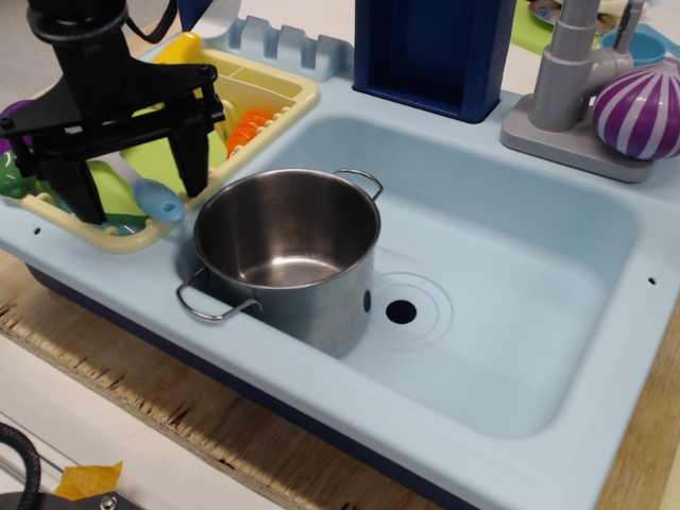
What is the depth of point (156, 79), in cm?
30.6
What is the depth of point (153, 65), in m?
0.313
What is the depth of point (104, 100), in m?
0.285
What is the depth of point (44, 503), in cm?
26.4
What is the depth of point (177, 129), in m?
0.311
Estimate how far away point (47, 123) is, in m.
0.287
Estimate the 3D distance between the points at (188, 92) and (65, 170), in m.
0.069
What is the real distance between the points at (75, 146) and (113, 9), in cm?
7.2
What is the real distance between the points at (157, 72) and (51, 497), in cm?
19.5
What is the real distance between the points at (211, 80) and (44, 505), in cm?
20.0
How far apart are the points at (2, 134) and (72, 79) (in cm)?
4.2
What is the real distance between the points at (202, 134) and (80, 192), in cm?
6.5
